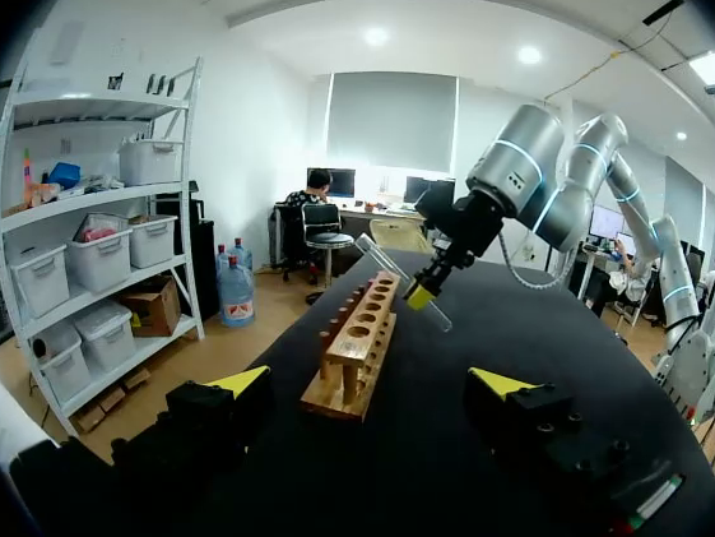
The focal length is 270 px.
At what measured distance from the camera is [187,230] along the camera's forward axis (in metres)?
1.331

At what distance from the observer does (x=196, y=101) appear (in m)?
1.516

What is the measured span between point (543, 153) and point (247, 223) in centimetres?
264.7

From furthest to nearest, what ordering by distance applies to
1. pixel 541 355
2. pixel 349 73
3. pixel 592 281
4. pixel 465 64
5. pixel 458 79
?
pixel 349 73 > pixel 458 79 > pixel 465 64 > pixel 592 281 > pixel 541 355

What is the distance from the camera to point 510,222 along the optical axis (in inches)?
103.21

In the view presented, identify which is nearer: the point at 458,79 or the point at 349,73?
the point at 458,79

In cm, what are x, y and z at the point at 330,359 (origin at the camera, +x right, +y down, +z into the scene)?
(-2.4, 7.9, 22.7)

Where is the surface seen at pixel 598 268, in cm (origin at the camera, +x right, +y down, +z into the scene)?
(217.1, -1.3, 170.1)

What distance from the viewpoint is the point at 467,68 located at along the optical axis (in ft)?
6.379

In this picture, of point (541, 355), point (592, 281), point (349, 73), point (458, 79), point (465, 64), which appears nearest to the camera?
point (541, 355)

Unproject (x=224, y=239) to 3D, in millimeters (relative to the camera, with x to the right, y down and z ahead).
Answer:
(-1231, -275, 2273)

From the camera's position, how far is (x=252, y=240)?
2.675 metres

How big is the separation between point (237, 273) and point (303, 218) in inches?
26.72

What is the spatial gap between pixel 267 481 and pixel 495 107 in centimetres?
315.2

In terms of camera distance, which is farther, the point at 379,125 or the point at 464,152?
the point at 379,125

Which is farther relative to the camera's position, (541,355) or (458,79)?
(458,79)

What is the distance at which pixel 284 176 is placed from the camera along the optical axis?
2895mm

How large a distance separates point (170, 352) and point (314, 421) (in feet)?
5.314

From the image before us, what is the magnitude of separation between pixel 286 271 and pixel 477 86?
9.361 feet

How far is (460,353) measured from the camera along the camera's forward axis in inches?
14.51

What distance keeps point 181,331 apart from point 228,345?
1.071ft

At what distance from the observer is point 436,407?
0.263m

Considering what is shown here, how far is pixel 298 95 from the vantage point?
8.644 feet
